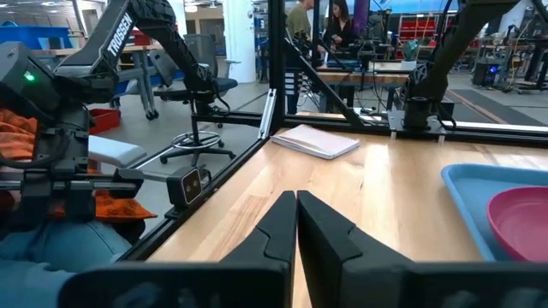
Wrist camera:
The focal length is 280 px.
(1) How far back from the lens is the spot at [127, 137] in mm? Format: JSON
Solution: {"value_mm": 3115}
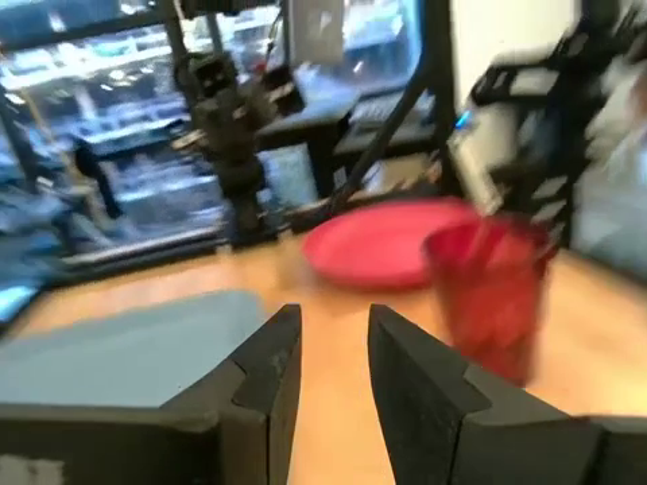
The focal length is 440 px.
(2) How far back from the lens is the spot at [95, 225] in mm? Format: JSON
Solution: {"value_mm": 2556}
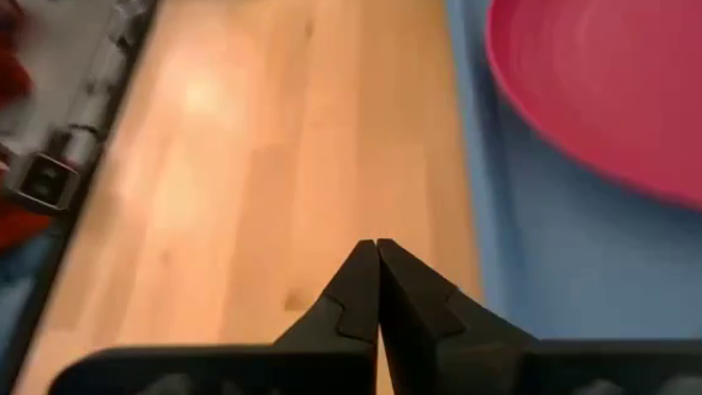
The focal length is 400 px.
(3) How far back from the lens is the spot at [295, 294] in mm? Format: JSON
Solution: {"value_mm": 246}
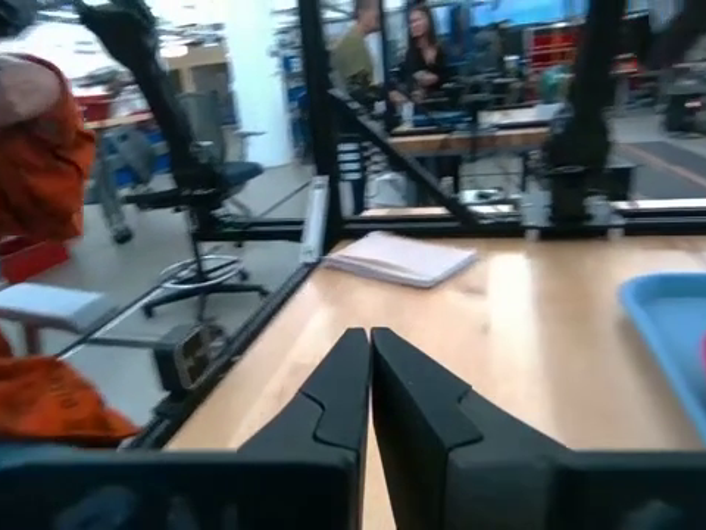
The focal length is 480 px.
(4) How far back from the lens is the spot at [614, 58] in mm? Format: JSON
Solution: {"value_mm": 573}
